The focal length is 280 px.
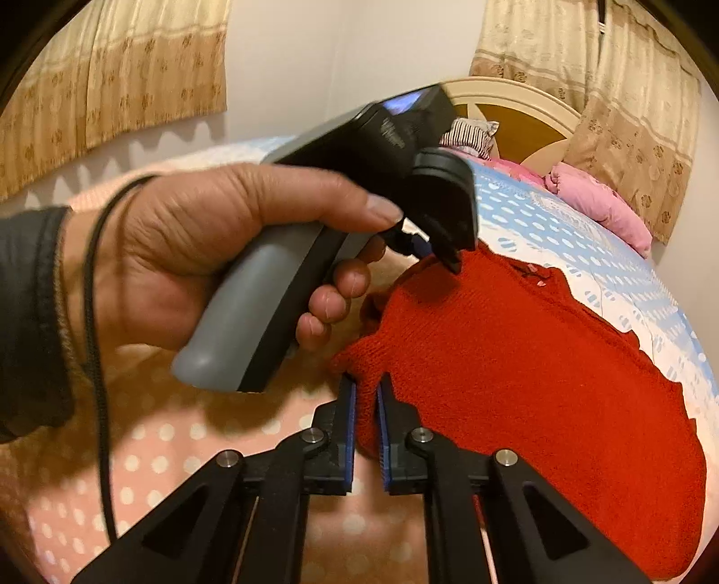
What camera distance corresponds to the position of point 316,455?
0.072 metres

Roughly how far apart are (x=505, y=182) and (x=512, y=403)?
86.7 cm

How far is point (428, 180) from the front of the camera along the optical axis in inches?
4.33

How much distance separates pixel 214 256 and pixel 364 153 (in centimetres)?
6.7

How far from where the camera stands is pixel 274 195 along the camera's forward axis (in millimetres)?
89

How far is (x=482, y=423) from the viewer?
13.4cm

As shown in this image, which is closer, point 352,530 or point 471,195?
point 352,530

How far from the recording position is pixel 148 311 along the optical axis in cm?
8.0

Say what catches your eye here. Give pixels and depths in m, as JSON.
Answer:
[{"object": "sweater", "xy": [517, 359], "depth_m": 0.170}, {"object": "headboard", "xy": [517, 116], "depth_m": 1.104}]

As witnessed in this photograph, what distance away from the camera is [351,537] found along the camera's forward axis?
87 mm

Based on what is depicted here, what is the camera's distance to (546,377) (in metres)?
0.163

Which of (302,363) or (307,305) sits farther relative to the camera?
(302,363)

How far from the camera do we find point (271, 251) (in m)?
0.100

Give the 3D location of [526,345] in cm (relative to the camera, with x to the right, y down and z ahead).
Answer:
(12.4, 2.7, 18.2)

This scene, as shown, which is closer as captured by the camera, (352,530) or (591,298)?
(352,530)

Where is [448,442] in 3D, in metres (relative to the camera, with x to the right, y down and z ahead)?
(0.026, 0.040, 0.073)

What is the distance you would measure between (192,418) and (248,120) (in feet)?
6.252

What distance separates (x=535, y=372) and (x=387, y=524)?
0.142 m
